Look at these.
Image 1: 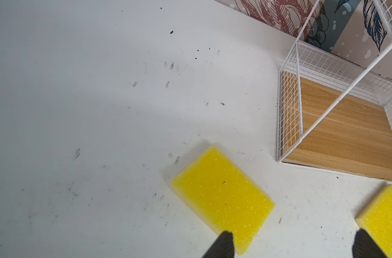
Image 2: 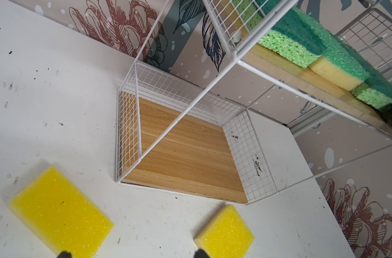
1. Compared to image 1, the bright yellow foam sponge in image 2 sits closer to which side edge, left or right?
Left.
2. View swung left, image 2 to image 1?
Yes.
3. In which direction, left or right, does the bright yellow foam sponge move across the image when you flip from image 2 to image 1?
Right.
